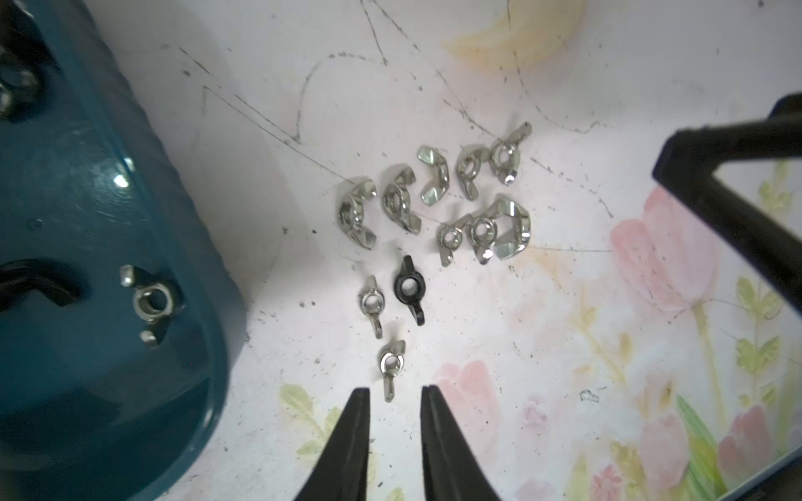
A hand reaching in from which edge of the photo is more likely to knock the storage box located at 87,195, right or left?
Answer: Left
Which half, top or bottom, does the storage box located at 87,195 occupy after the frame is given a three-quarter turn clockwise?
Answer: Bottom
